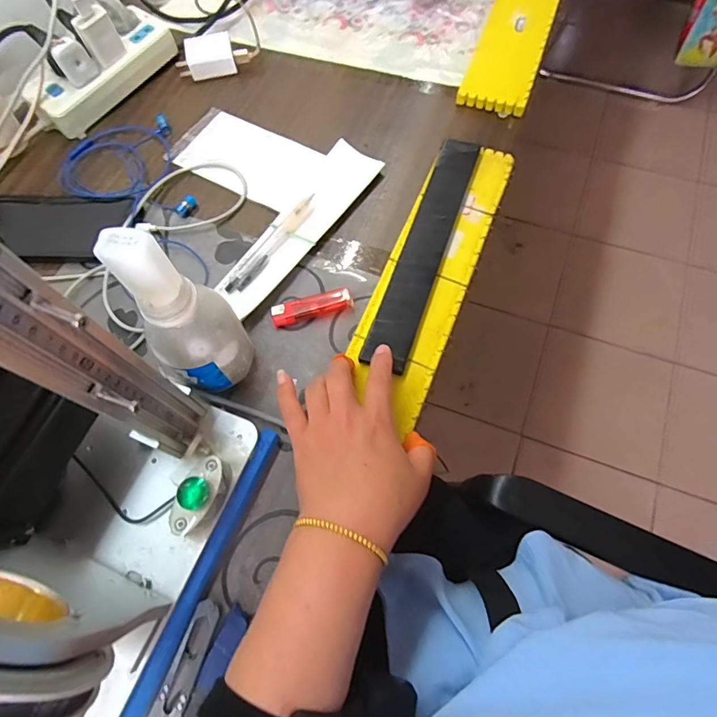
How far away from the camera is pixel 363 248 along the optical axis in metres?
0.469

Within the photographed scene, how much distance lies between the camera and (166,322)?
1.026 ft

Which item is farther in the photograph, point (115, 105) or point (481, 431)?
point (481, 431)

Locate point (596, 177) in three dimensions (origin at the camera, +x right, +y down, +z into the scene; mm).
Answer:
(680, -518, 1279)

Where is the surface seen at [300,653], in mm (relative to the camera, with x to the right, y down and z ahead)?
(-30, 154, 234)

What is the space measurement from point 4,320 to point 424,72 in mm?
573

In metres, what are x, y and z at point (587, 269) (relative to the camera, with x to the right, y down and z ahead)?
(0.601, -0.233, 1.176)

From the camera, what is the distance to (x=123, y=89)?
56.1 cm

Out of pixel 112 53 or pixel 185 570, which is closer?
pixel 185 570

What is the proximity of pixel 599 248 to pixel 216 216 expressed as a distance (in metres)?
1.081

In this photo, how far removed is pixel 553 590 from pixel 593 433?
0.799m

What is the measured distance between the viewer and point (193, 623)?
0.334 metres

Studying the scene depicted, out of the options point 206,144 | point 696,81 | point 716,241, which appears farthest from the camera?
point 696,81

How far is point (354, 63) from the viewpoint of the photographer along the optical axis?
1.928 ft

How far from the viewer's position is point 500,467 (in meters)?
1.025

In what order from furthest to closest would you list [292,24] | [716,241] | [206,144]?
[716,241] → [292,24] → [206,144]

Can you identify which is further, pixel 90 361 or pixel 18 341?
pixel 90 361

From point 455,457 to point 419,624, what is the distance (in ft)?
2.380

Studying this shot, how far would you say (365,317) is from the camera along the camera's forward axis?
0.424m

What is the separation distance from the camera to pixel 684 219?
123.1 cm

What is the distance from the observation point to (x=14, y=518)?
290mm

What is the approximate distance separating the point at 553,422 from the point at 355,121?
2.655ft

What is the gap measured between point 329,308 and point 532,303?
0.861m
